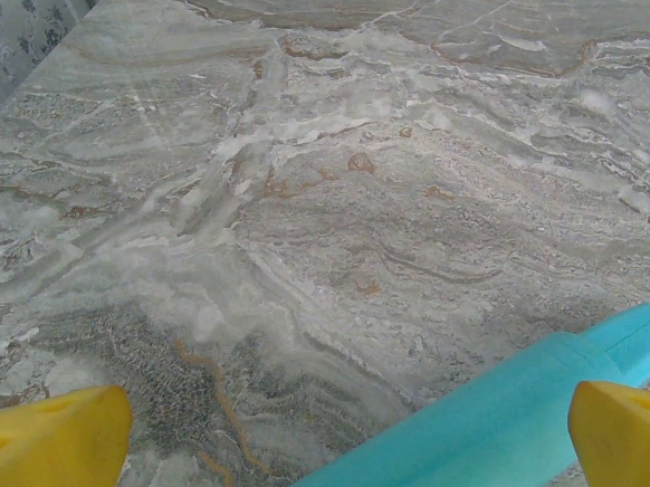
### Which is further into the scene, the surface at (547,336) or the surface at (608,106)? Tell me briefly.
Farther: the surface at (608,106)

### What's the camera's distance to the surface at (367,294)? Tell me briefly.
Somewhere near 178 mm.

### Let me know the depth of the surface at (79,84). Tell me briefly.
Depth: 296 mm.

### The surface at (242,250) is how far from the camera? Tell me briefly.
I'd estimate 197 mm.

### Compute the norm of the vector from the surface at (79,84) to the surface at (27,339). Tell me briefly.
Approximately 192 mm.

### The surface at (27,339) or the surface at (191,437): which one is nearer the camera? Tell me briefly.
The surface at (191,437) is closer.

